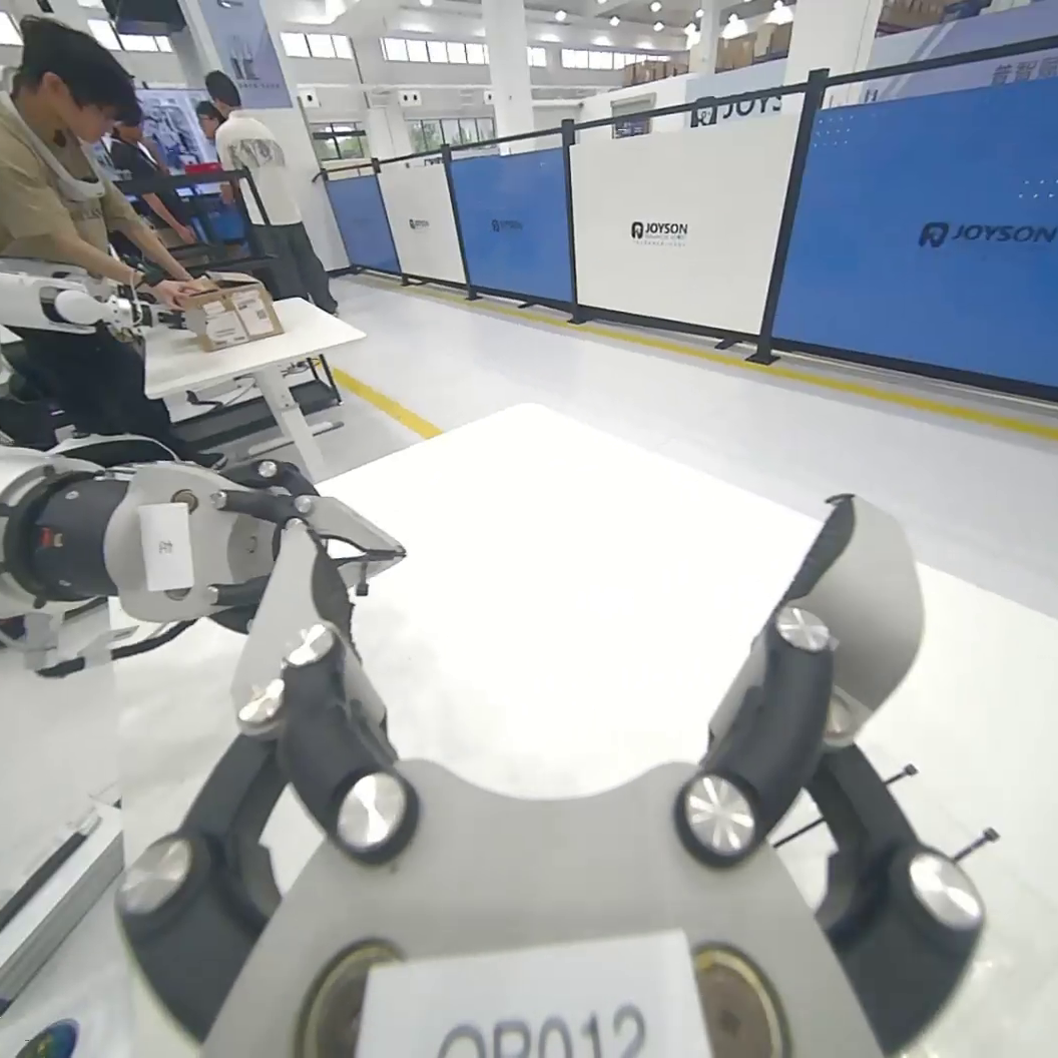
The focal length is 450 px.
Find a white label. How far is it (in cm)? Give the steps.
Position in the image: (164, 523)
Endpoints: (162, 503), (171, 590)
Span in pixels = sqrt((171 - 162)^2 + (590 - 503)^2) = 87 px
Actual span: about 4.1 cm
Depth = focal length * actual span / span in pixels = 450 * 4.1 / 87 = 21.2 cm
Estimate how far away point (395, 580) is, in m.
0.44
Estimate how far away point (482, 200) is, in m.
3.13
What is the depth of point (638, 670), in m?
0.34
